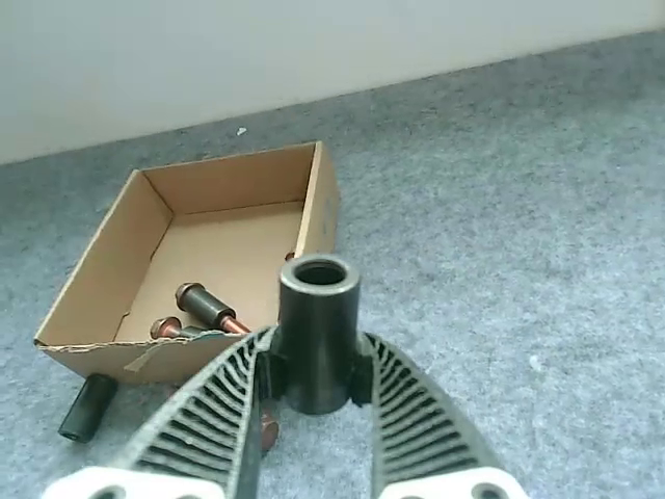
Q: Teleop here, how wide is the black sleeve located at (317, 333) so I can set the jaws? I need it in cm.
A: 1.8 centimetres
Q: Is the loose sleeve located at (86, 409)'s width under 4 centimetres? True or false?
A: true
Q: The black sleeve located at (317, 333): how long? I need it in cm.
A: 3.9 centimetres
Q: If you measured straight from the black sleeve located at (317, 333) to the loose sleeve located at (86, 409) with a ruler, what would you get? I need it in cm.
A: 23.2 centimetres
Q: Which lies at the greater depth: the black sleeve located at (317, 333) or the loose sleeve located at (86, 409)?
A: the loose sleeve
